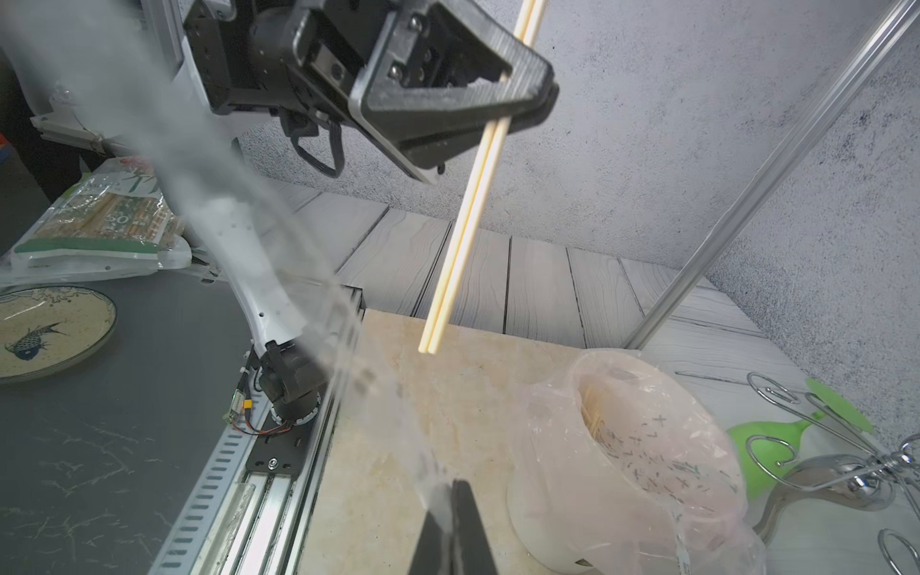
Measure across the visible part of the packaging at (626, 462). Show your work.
Actual size ~ 23.6 cm
Edge pixels: (514, 462), (738, 462)
Apparent size = 738 - 514 = 224 px
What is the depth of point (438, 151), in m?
0.17
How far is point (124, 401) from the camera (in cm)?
44.6
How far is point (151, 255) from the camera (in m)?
0.56
